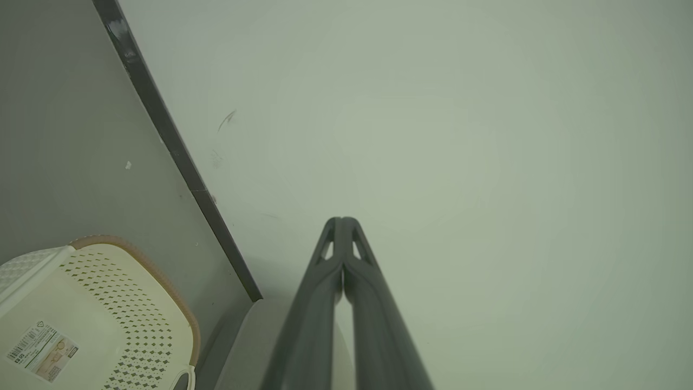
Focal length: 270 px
Between the surface at (520, 86) and the surface at (458, 143), the more distant from the lens is the surface at (458, 143).
The depth at the surface at (431, 333) is 84.7 centimeters.
Measured from the camera, the surface at (366, 13) is 41.4 centimeters away.
